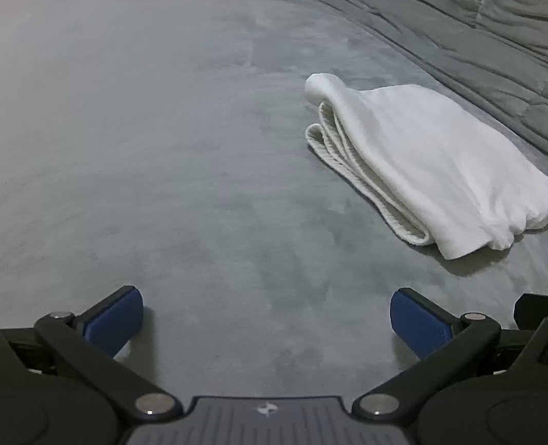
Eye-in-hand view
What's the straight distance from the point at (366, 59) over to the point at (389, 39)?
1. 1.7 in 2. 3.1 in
2
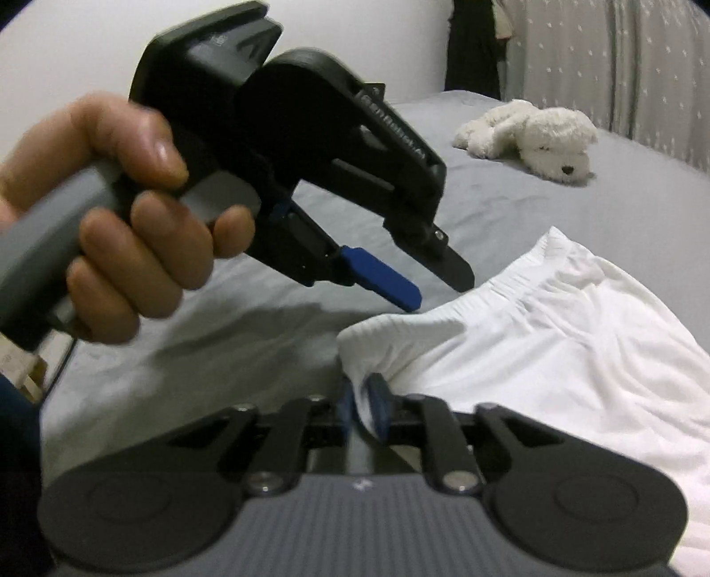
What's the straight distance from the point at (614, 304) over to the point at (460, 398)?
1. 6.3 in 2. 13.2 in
1
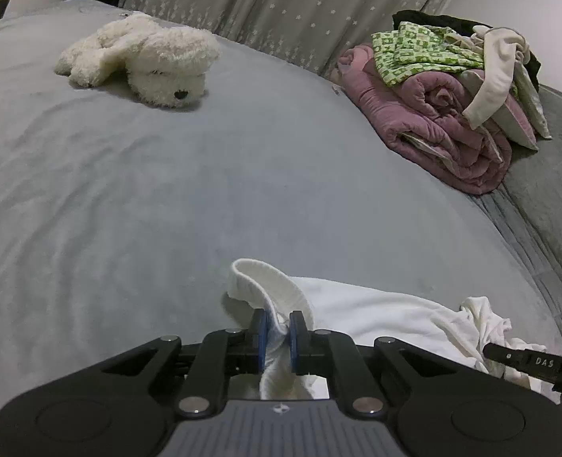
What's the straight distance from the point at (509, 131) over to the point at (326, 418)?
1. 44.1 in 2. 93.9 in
1
